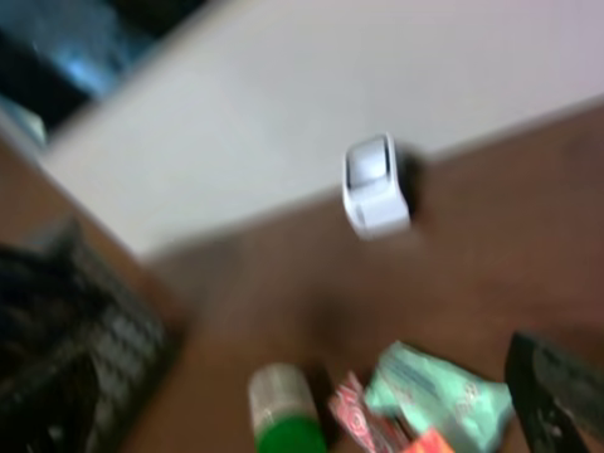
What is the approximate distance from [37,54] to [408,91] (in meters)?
0.696

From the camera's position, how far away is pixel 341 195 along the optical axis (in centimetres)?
73.4

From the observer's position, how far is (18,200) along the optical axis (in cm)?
94.9

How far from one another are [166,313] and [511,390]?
78.9 centimetres

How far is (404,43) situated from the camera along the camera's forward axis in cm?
56.4

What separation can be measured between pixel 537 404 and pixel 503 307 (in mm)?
353

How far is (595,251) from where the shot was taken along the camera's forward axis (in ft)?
1.277

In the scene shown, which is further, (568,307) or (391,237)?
(391,237)

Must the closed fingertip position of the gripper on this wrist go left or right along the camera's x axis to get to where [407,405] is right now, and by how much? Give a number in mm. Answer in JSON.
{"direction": "right", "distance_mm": 91}

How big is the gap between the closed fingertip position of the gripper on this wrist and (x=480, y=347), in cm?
34.7

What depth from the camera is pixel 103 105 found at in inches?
31.33

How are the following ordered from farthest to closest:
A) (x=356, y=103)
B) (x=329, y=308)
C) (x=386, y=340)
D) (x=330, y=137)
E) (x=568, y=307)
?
(x=330, y=137) → (x=356, y=103) → (x=329, y=308) → (x=386, y=340) → (x=568, y=307)

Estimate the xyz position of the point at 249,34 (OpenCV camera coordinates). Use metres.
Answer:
(-0.080, -0.293, 0.617)

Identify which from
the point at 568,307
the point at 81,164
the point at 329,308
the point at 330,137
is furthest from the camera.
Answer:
the point at 81,164

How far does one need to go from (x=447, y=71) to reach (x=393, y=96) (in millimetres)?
82

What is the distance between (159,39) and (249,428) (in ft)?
1.985

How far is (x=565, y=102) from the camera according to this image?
55.9cm

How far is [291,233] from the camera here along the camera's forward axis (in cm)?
74.5

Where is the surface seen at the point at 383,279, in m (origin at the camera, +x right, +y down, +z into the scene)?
(0.103, 0.068, 0.525)

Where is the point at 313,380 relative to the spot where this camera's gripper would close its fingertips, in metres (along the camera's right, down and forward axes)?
(0.016, 0.145, 0.381)

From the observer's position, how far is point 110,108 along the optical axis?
79.8 centimetres

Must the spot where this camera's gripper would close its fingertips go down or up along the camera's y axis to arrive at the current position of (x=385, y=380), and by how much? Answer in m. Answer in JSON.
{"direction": "down", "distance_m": 0.106}

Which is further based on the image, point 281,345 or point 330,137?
point 330,137

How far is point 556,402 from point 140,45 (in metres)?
0.767

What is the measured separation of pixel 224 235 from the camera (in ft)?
2.981

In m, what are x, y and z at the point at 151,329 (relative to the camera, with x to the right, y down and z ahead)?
(-0.236, 0.161, 0.634)

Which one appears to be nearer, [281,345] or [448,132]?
[281,345]
